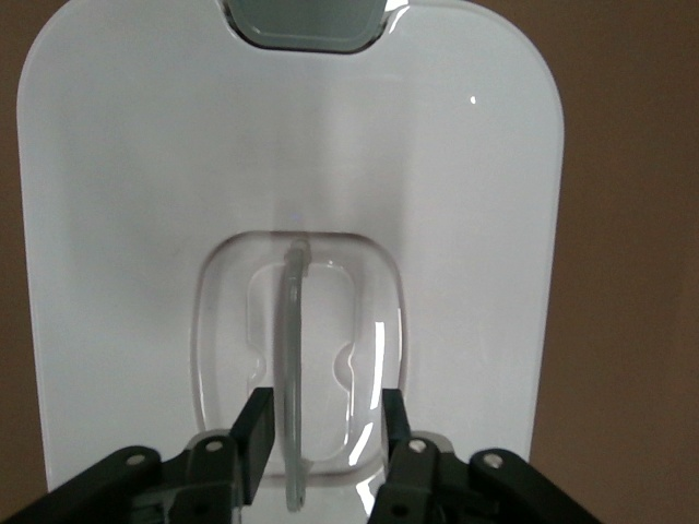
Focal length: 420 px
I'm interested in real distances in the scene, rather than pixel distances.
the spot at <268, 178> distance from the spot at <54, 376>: 13 cm
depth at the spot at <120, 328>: 19 cm
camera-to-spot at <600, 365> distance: 38 cm
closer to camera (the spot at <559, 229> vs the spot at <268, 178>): the spot at <268, 178>
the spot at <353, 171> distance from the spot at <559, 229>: 24 cm
